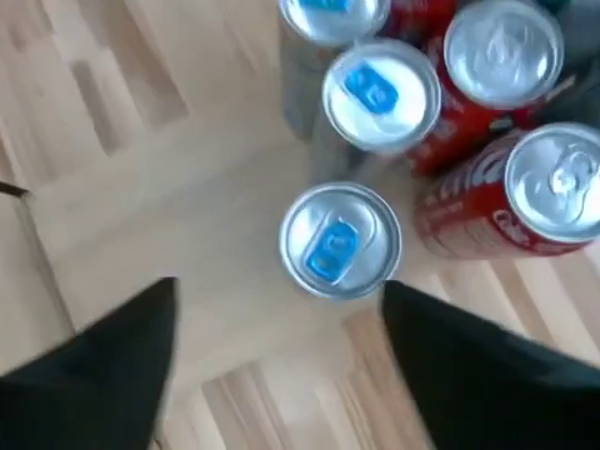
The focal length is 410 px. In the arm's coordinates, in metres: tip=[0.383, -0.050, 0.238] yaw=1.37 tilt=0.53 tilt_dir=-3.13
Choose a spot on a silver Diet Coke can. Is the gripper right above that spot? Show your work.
Silver Diet Coke can: pixel (381, 88)
Where the gripper would land: (297, 291)
Gap right in the picture ≈ 0.040 m
Gap up in the picture ≈ 0.090 m
Picture right, in the arm's axes = (cos(yaw), sin(yaw)) = (cos(1.37), sin(1.37)) = (0.199, 0.980)
Picture up, in the arm's axes = (-sin(yaw), cos(yaw)) = (-0.980, 0.199)
Move = gap right * picture right + gap up * picture up = 0.040 * (0.199, 0.980) + 0.090 * (-0.980, 0.199) = (-0.080, 0.057) m
Goal = tip + move = (0.383, -0.050) + (-0.080, 0.057) = (0.303, 0.007) m
Length of the move = sqrt((-0.080)^2 + 0.057^2) = 0.098 m
Lined up (within 0.02 m)? 0.098 >= 0.02, so no
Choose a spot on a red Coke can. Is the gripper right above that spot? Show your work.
Red Coke can: pixel (495, 55)
Where the gripper would land: (297, 291)
Gap right in the picture ≈ 0.095 m
Gap up in the picture ≈ 0.109 m
Picture right, in the arm's axes = (cos(yaw), sin(yaw)) = (cos(1.37), sin(1.37)) = (0.199, 0.980)
Picture up, in the arm's axes = (-sin(yaw), cos(yaw)) = (-0.980, 0.199)
Move = gap right * picture right + gap up * picture up = 0.095 * (0.199, 0.980) + 0.109 * (-0.980, 0.199) = (-0.088, 0.115) m
Goal = tip + move = (0.383, -0.050) + (-0.088, 0.115) = (0.295, 0.065) m
Length of the move = sqrt((-0.088)^2 + 0.115^2) = 0.145 m
Lined up (within 0.02 m)? 0.145 >= 0.02, so no
